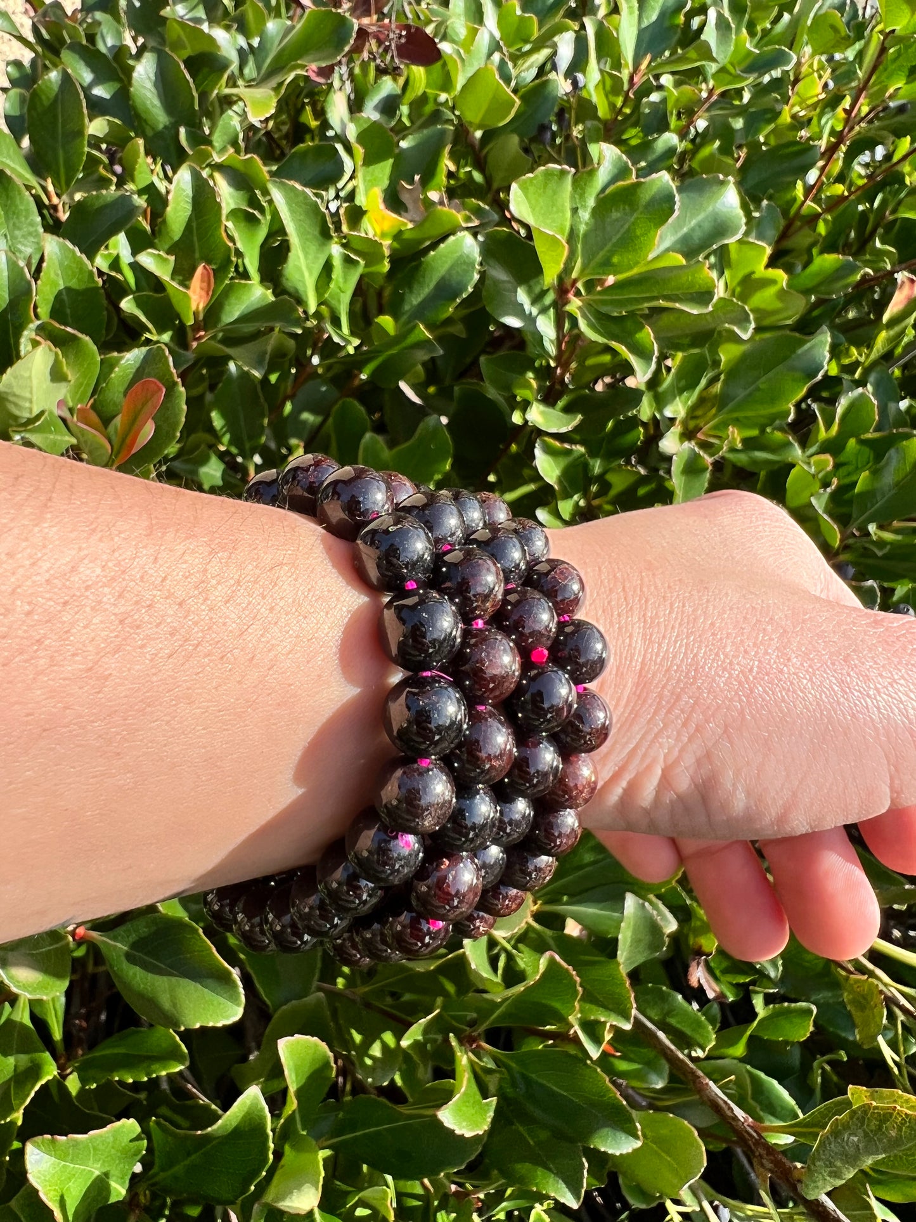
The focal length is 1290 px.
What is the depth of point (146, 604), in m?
0.186
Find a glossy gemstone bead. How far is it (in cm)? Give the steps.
Location: (425, 715)
Edge pixels: (385, 708), (466, 723)
Apparent size = sqrt((466 - 385)**2 + (723 - 708)**2) = 82 px
Actual size ~ 1.3 cm
Distance from the camera = focal length * actual size / apparent size = 1290 * 1.3 / 82 = 20.5 cm
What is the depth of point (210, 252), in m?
0.241
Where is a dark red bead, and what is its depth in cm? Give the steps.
Location: (416, 796)
Edge pixels: (376, 806), (453, 784)
Apparent size = sqrt((453 - 376)**2 + (806 - 784)**2) = 80 px
Actual size ~ 1.2 cm
Distance from the camera = focal length * actual size / apparent size = 1290 * 1.2 / 80 = 19.4 cm
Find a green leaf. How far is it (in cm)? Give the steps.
Location: (170, 971)
Edge pixels: (87, 930), (238, 1016)
Apparent size = sqrt((238 - 87)**2 + (1016 - 930)**2) = 174 px
Actual size ~ 2.9 cm
Distance from the camera = focal length * actual size / apparent size = 1290 * 2.9 / 174 = 21.5 cm
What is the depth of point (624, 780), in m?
0.245
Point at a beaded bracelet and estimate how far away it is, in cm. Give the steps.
Location: (442, 725)
Edge pixels: (409, 955), (475, 494)
Apparent size = sqrt((475 - 409)**2 + (955 - 494)**2) = 466 px
Actual size ~ 7.5 cm
Distance from the camera = focal length * actual size / apparent size = 1290 * 7.5 / 466 = 20.8 cm
